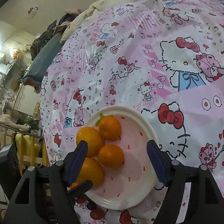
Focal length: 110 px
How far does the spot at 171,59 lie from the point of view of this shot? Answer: 165 millimetres.
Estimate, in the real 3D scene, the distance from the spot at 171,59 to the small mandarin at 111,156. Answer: 209 millimetres.
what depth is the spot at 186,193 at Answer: 86 millimetres.
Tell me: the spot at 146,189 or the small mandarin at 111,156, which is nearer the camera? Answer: The spot at 146,189.
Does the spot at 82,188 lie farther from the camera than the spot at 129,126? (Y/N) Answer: N.
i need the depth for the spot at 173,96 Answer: 145 millimetres.
